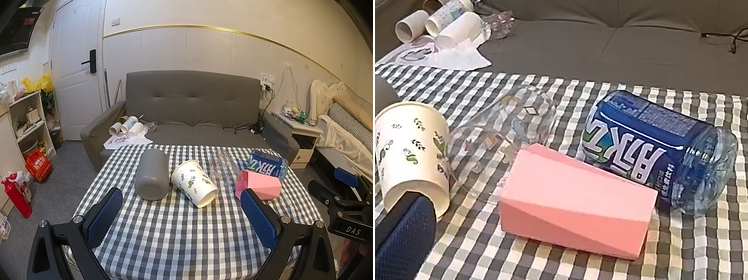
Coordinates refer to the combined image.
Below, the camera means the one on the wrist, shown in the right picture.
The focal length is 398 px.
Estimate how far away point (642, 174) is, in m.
0.285
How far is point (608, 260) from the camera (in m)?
0.260
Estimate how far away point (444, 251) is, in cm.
25.7
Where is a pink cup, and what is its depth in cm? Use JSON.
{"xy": [580, 206], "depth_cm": 24.1}
